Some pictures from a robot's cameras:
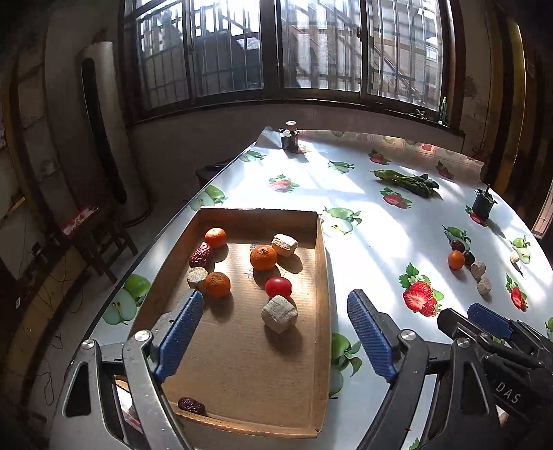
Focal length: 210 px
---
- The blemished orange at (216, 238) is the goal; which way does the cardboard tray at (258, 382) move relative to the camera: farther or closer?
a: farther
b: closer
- a
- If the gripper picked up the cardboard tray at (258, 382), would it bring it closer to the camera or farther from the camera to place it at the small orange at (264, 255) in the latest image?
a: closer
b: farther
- b
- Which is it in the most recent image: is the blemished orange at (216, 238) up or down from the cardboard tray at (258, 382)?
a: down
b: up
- b
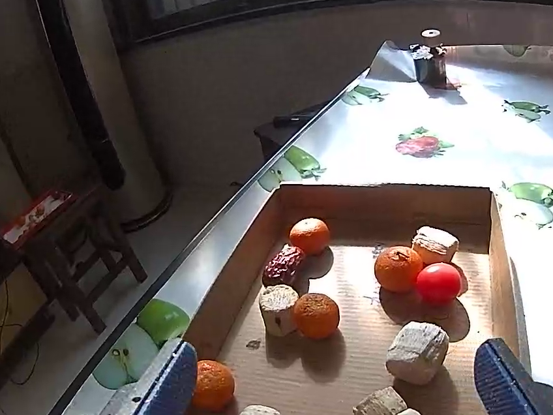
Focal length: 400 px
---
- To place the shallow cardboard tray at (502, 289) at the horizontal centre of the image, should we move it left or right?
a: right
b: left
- b
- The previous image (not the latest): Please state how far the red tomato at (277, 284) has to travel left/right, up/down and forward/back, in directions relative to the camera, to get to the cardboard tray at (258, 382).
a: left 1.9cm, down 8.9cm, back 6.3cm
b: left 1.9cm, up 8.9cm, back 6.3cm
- a
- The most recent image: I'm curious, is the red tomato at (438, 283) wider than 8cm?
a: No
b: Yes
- a
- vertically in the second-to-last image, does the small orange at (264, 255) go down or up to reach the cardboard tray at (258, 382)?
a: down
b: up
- a
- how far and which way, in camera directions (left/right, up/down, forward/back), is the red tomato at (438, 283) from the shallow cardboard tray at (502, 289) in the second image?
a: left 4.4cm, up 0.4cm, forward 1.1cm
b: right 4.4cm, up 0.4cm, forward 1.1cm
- a
